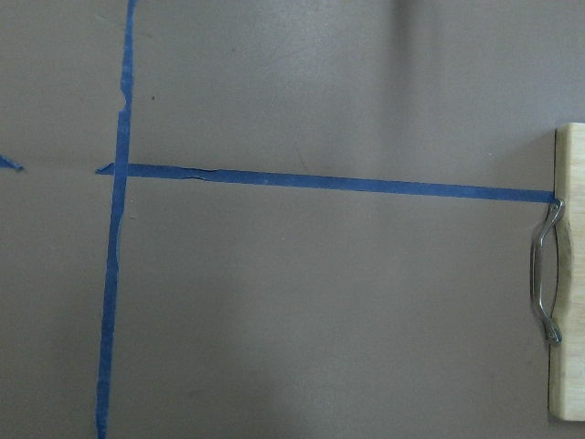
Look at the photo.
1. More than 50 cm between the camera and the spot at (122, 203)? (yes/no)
No
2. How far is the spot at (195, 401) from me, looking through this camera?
33 cm
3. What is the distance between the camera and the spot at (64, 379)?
32 cm
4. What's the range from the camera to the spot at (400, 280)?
34 cm
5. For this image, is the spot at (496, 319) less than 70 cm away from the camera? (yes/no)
Yes
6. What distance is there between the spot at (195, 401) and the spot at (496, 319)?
25 cm
